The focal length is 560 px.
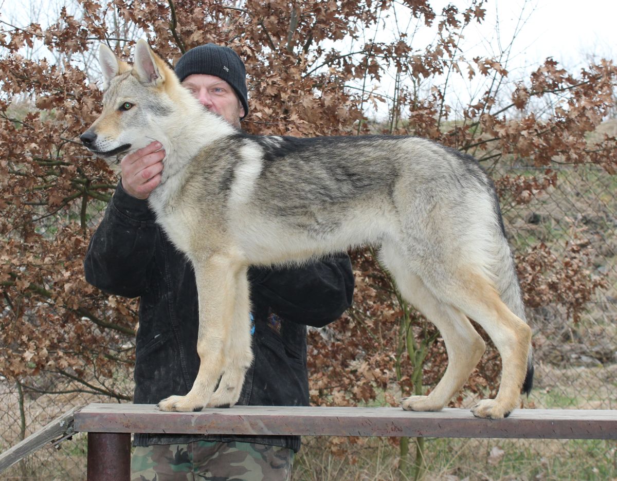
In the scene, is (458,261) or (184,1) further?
(184,1)

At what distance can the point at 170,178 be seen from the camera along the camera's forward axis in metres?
3.46

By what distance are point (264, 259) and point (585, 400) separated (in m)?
6.29

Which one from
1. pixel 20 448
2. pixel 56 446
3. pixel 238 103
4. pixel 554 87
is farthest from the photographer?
pixel 554 87

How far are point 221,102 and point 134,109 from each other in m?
0.80

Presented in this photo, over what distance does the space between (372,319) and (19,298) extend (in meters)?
3.52

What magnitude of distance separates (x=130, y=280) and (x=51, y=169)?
9.32 ft

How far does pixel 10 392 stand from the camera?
6.34m

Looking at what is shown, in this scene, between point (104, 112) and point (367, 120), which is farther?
point (367, 120)

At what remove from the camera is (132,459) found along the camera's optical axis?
126 inches

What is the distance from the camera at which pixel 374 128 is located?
6.73 meters

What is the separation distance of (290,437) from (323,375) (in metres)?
2.56

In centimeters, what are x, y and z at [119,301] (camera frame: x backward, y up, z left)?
(-520, -57, 175)

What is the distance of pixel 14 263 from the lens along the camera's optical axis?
5.08 metres

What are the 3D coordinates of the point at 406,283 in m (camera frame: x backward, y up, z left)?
(-3.51, -0.27, -0.61)

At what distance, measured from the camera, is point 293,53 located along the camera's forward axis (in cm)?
569

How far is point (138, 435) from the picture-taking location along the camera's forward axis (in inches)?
125

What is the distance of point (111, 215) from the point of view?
3264 mm

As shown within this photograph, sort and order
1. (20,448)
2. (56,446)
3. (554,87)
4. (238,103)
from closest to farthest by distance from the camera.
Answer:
1. (20,448)
2. (56,446)
3. (238,103)
4. (554,87)

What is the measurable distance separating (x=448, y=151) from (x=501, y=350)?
124 centimetres

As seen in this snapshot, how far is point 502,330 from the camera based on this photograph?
2.98 meters

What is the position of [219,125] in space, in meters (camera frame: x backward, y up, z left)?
(-3.71, 0.76, 0.59)

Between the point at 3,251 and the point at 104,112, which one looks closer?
the point at 104,112
